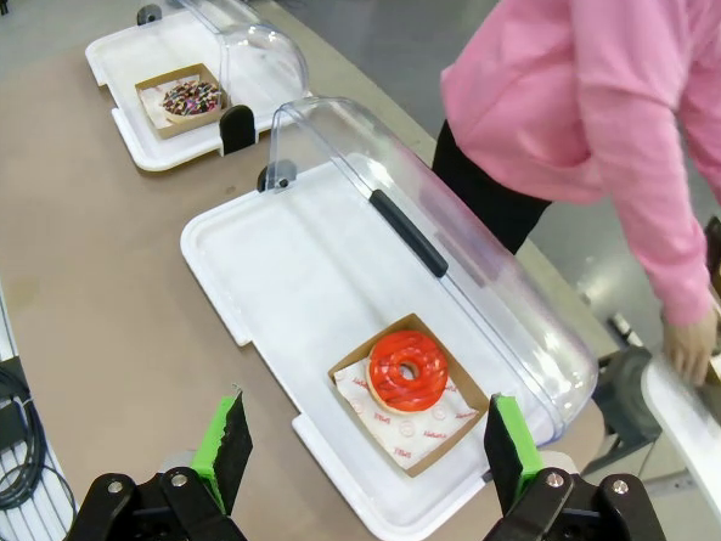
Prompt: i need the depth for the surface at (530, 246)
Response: around 187.5 centimeters

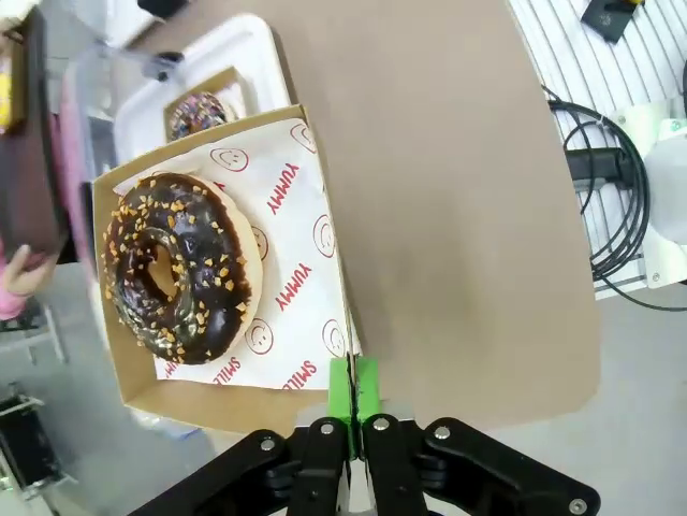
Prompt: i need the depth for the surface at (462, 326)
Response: around 38.5 centimeters

